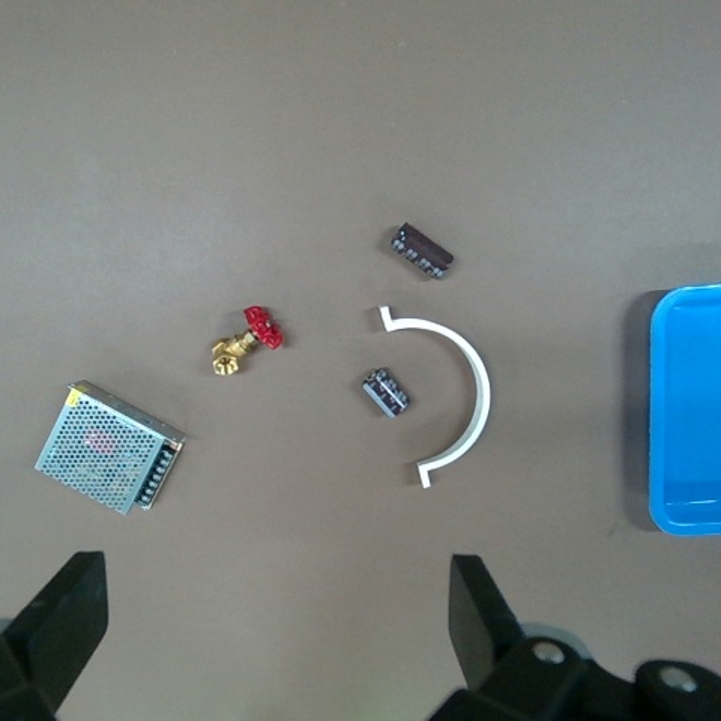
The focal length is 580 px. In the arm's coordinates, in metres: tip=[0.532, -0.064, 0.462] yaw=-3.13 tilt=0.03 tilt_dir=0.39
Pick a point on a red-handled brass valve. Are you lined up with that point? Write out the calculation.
Red-handled brass valve: pixel (265, 331)
Spot straight below the gripper: (315, 382)
Error right in the image ~ -0.048 m
Error up in the image ~ 0.058 m
Image right, in the arm's axes = (cos(yaw), sin(yaw)) = (cos(-3.13), sin(-3.13)) = (-1.000, -0.012)
Image up, in the arm's axes = (-sin(yaw), cos(yaw)) = (0.012, -1.000)
Move = error right * image right + error up * image up = -0.048 * (-1.000, -0.012) + 0.058 * (0.012, -1.000) = (0.049, -0.057) m
New position = tip + move = (0.532, -0.064) + (0.049, -0.057) = (0.581, -0.121) m
Length of the move = sqrt(0.049**2 + (-0.057)**2) = 0.075 m
Lined up (within 0.02 m)? 0.075 >= 0.02, so no
